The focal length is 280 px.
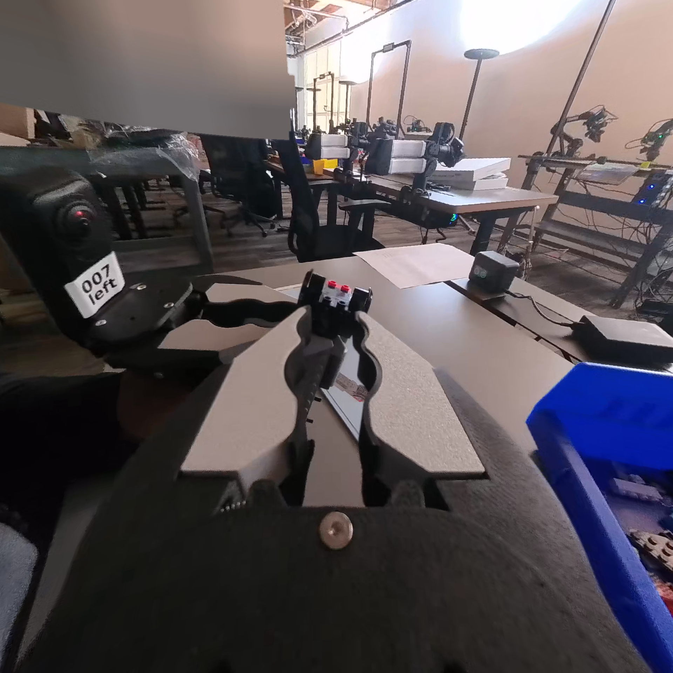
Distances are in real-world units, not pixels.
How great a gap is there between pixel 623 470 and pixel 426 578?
348 millimetres

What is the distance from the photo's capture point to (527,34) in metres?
3.122

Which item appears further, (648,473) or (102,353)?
(648,473)

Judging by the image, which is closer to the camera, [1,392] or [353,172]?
[1,392]

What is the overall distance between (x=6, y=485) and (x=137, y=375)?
0.410 ft

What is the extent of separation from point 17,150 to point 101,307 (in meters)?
1.746

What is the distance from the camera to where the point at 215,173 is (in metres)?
3.093

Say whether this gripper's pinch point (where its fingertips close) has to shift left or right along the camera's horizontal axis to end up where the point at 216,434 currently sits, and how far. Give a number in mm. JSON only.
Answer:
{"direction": "left", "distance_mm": 29}

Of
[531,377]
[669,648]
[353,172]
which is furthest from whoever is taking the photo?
[353,172]

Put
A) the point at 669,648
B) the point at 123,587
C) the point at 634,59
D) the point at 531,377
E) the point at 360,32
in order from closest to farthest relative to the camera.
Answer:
the point at 123,587
the point at 669,648
the point at 531,377
the point at 634,59
the point at 360,32

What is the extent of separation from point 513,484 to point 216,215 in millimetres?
4345

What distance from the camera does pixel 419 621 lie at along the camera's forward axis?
0.041 meters

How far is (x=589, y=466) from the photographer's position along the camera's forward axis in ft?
0.880

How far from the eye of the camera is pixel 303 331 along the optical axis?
0.121 metres

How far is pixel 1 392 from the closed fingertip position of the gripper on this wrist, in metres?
0.274

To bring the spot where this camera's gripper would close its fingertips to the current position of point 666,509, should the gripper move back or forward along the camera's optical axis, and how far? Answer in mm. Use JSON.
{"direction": "forward", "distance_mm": 86}

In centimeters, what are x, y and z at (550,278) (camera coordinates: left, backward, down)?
(-205.8, -272.0, -55.9)

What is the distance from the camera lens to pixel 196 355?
16.0cm

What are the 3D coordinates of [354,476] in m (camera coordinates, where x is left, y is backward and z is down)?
(-0.016, -0.254, 0.126)

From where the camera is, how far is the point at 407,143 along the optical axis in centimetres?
114.3

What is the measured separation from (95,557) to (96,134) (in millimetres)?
1856

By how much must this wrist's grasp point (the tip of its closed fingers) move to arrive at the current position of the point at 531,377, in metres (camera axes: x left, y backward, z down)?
(-0.257, -0.216, 0.068)

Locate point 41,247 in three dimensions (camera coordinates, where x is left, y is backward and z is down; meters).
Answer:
(0.154, -0.147, -0.046)

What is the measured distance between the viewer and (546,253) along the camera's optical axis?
10.659 feet

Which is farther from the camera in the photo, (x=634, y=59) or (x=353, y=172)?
(x=634, y=59)

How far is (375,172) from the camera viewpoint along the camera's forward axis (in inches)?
44.88

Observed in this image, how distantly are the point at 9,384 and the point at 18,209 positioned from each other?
178 millimetres
